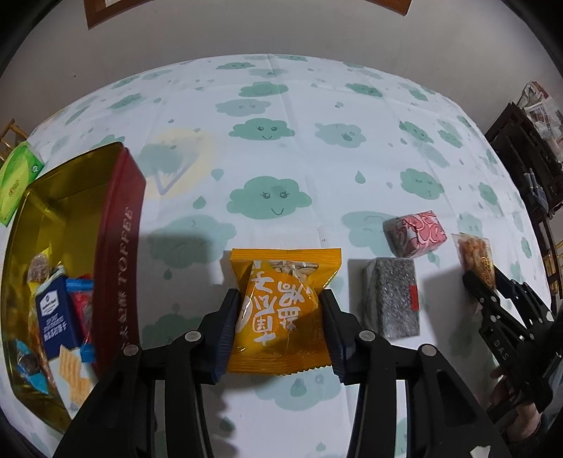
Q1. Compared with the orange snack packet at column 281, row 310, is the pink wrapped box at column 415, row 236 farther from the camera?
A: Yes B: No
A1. A

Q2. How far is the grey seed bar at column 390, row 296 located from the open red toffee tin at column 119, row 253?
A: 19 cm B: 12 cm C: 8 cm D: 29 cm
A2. A

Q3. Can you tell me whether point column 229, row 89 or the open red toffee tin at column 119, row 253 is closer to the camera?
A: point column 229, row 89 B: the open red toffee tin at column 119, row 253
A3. B

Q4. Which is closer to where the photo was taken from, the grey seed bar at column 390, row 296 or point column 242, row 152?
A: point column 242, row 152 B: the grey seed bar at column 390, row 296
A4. B

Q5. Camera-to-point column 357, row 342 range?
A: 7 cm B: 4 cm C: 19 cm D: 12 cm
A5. A

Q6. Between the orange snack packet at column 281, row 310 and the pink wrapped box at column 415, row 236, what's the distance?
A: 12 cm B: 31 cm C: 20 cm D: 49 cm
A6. A

